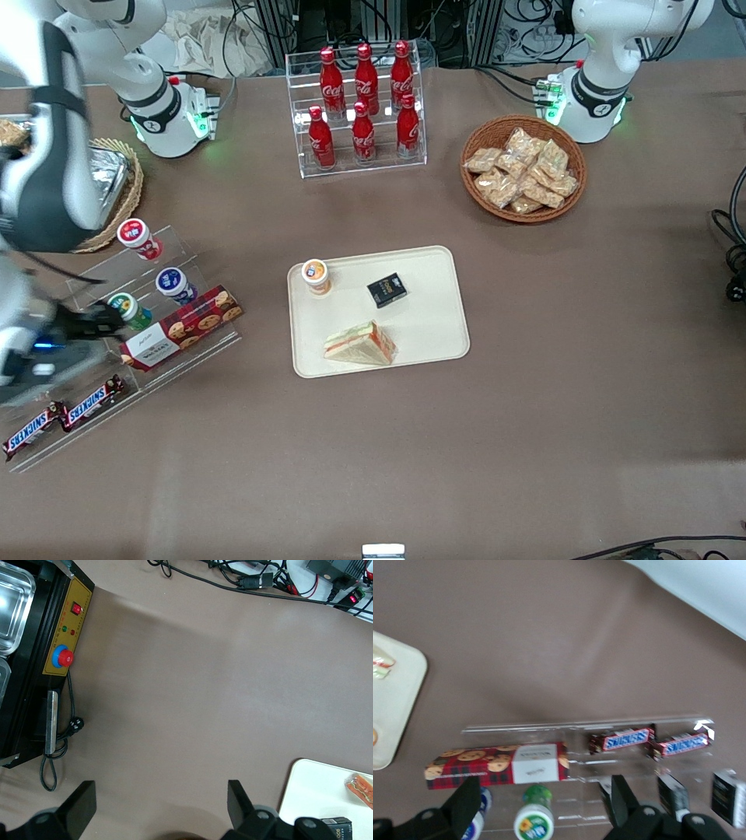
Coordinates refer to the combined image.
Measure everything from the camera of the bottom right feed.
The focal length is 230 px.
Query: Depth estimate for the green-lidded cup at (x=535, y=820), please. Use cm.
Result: Around 31.8 cm.
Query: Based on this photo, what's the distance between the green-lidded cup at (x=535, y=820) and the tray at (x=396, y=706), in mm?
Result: roughly 371 mm
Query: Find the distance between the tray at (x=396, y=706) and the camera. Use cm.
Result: 45.8 cm from the camera.
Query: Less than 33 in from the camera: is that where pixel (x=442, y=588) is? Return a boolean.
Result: True
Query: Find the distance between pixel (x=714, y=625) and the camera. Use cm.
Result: Pixel (x=714, y=625) sits about 47.7 cm away.
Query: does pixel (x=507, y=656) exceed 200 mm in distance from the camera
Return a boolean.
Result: True
